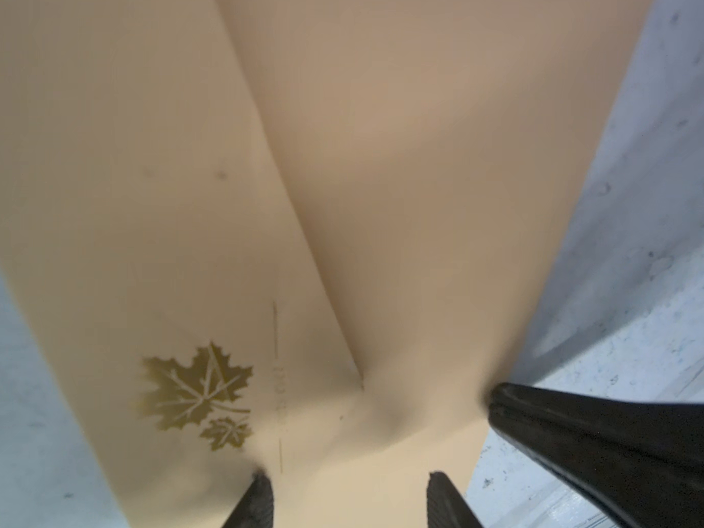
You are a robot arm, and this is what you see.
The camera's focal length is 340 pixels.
### to reach the paper at (433, 101) the gripper should move how much each direction in its frame
No need to be exact. Don't use digits.
right: one inch, up: three inches and forward: zero inches

